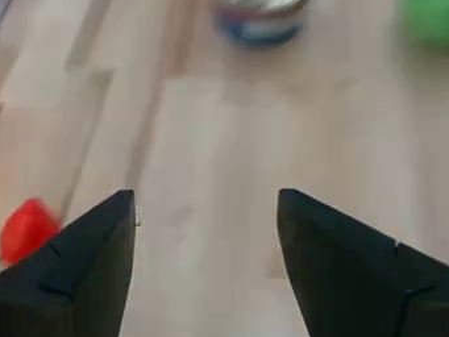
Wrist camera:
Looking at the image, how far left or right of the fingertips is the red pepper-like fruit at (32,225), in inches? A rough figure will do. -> left 3 in
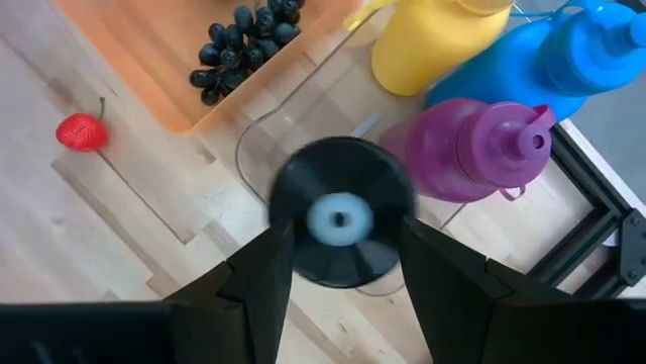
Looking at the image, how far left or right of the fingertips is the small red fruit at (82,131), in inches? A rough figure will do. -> left 9 in
